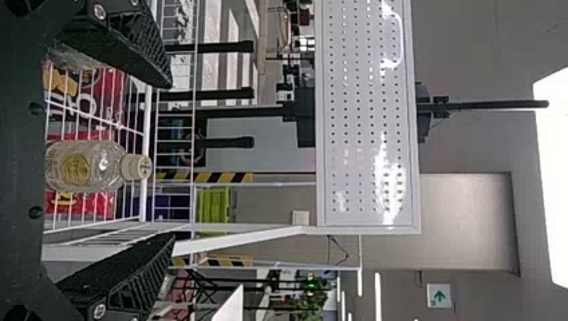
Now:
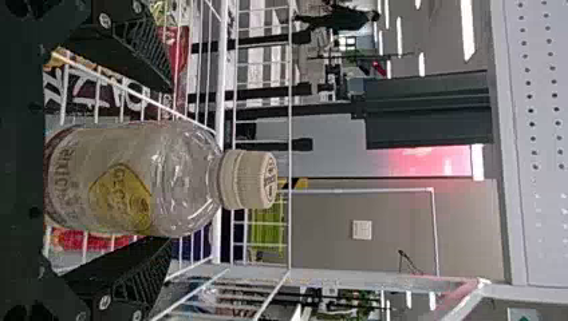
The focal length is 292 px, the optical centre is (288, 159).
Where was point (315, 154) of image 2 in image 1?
[257, 151]
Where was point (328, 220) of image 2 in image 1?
[271, 210]
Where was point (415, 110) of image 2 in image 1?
hidden
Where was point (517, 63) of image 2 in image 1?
[328, 97]
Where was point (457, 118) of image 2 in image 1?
hidden
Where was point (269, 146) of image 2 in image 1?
[216, 142]
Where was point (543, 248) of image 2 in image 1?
[334, 204]
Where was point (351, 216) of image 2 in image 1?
[291, 206]
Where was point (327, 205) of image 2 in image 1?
[270, 197]
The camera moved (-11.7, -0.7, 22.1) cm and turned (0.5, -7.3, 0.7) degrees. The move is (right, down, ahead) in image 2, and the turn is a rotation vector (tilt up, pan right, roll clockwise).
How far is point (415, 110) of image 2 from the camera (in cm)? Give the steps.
Match in image 1: hidden, so can't triangulate
Depth by eye ~ 129.5 cm
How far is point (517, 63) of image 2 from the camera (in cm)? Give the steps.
Match in image 1: (328, 97)
Lens distortion: small
With the camera's turn undone = (328, 97) rotated by (-0.5, 7.3, -0.7) degrees = (366, 97)
Parallax in x = 366 - 517 = -151 px
Pixels from centre = 366 - 288 = 78 px
Depth = (focal length * move right - pixels from centre * move ahead) / parallax = (292 * (-11.7) - 78 * 22.1) / (-151) = (-3416.4 - 1723.8) / (-151) = -5140.2 / (-151) = 34.0 cm
